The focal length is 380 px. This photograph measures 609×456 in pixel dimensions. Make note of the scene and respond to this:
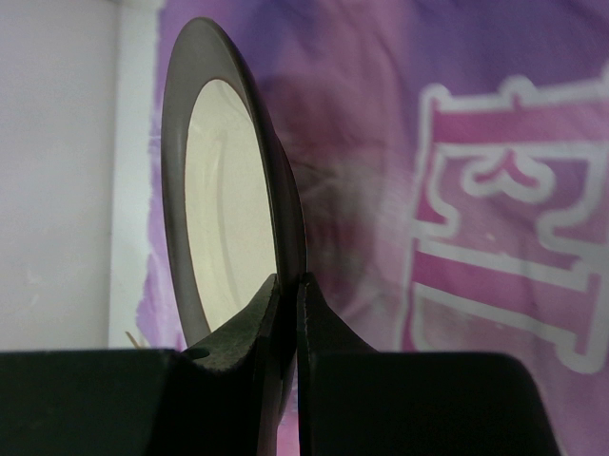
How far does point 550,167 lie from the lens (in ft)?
0.403

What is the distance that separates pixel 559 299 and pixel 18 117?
2.271 ft

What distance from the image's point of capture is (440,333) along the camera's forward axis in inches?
6.06

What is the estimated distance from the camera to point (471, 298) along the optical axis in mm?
144

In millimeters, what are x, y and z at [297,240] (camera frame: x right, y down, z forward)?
(-3, 4, 134)

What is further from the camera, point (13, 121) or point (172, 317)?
point (13, 121)

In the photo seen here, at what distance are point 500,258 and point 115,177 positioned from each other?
2.101 feet

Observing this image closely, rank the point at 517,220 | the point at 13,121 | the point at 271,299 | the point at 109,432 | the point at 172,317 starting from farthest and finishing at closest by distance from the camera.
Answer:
the point at 13,121, the point at 172,317, the point at 517,220, the point at 271,299, the point at 109,432

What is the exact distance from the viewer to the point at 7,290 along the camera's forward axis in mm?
597

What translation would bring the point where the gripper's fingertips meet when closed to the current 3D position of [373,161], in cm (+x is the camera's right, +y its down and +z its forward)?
(3.7, -5.3, 3.1)

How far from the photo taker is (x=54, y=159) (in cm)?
58.9

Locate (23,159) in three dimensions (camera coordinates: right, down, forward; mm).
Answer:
(-431, -109, 566)

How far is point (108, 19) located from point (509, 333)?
0.698 m

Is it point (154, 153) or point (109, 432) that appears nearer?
point (109, 432)

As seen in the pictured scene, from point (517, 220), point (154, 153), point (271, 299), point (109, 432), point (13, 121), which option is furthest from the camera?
point (13, 121)

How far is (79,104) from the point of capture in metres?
0.590

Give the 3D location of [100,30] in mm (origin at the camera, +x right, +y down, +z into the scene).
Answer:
(-322, -313, 581)

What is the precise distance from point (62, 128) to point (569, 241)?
68.0 centimetres

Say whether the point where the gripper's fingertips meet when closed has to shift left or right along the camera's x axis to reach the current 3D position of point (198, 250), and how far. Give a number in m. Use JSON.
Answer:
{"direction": "left", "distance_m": 0.078}

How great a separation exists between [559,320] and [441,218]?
55 mm

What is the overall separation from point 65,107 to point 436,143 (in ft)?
2.049

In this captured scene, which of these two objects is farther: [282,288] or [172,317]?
[172,317]

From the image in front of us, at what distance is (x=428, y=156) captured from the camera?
158 millimetres

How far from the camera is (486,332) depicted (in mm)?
139

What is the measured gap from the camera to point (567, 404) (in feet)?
0.395

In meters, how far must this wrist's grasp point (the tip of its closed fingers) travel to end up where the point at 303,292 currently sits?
0.033

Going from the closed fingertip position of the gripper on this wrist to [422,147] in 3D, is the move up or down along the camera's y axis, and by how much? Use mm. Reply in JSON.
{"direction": "up", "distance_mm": 55}
